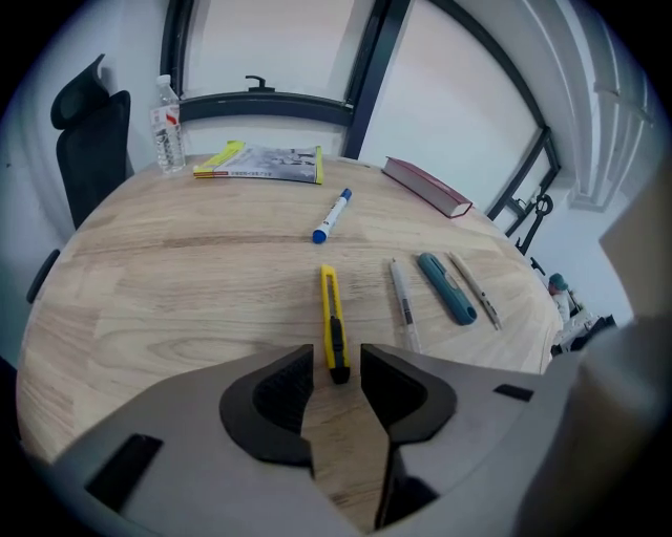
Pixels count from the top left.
hey which is further back, the point at 399,129 or the point at 426,343
Tell me briefly.
It would be the point at 399,129.
hey which is further back, the point at 416,152 or the point at 301,300
Tell me briefly.
It would be the point at 416,152.
hey which is further back, the point at 416,260 or the point at 481,219
Tell me briefly.
It would be the point at 481,219.
Checking: how far is the point at 339,177 from my camera right now, in cm? Tell me briefly.
It's about 34 cm away.
